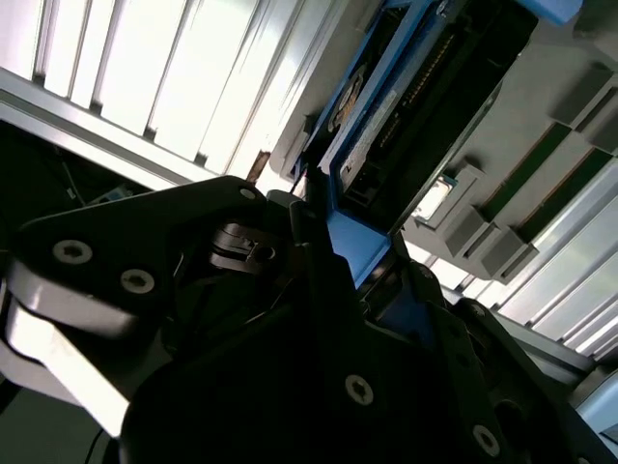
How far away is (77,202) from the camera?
1.216 metres

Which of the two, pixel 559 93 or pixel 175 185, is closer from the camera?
pixel 559 93

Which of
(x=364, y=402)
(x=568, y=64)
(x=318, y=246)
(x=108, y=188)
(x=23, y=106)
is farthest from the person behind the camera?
(x=108, y=188)

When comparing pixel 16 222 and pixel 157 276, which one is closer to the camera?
pixel 157 276

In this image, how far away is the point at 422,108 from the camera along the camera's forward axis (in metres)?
0.115

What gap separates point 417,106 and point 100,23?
0.743 feet

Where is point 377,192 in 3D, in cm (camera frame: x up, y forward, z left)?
(1.2, 12.4, -2.3)

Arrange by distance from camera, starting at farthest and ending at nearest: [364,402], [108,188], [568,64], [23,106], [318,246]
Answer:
[108,188], [23,106], [568,64], [318,246], [364,402]

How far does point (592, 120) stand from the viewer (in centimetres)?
24.6

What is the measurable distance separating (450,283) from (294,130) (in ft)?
0.605

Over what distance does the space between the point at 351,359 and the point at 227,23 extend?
23.4 centimetres

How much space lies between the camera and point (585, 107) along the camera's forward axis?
225 mm

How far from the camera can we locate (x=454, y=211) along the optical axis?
0.907ft

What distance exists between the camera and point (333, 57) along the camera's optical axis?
0.240 metres

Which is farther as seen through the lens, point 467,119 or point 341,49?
point 341,49

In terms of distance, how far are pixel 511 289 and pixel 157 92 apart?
321 millimetres

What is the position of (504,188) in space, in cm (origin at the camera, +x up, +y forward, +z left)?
(3.0, 27.2, -14.1)

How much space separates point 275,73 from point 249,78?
0.70 inches

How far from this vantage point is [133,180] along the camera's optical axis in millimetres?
291

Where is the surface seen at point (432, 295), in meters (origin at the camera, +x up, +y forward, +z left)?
(-0.019, 0.113, -0.037)

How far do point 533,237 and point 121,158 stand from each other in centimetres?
31.0

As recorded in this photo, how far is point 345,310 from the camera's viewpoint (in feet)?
0.268

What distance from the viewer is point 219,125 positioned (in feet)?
0.882
